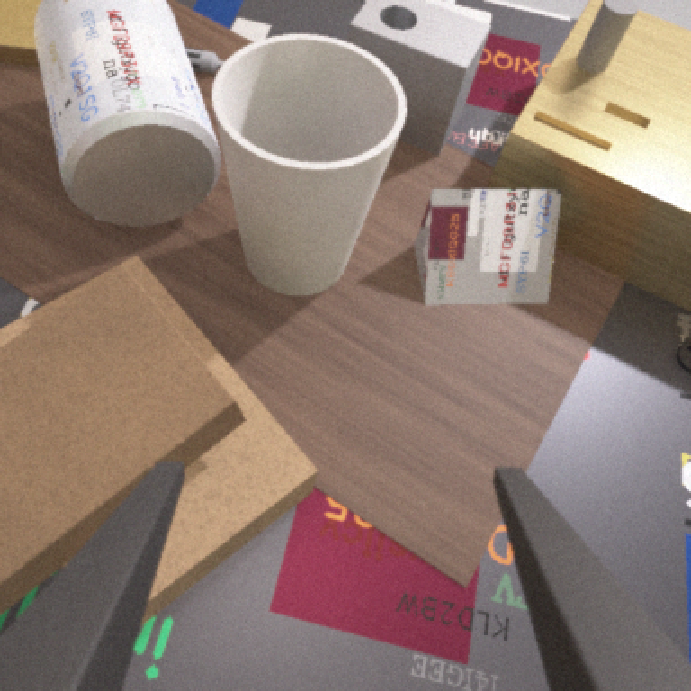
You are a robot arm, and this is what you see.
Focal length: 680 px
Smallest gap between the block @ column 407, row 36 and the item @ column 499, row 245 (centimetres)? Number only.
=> 6.5
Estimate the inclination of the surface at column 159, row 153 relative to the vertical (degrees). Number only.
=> 0
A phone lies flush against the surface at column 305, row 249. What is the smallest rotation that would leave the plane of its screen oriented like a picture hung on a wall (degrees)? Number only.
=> 7
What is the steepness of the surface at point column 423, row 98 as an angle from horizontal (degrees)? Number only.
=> 90
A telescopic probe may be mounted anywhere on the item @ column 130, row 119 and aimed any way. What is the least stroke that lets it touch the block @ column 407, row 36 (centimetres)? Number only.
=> 8.4
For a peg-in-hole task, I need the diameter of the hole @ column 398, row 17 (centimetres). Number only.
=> 2.1
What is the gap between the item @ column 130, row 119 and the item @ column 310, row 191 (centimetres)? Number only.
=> 1.5
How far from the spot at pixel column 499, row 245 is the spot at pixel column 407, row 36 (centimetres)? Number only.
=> 12.0
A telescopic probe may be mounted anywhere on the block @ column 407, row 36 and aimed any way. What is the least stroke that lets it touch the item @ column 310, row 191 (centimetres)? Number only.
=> 7.0
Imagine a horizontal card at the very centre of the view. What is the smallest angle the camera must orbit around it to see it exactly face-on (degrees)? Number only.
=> 31
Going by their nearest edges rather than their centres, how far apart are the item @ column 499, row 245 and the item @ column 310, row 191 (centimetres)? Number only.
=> 3.2
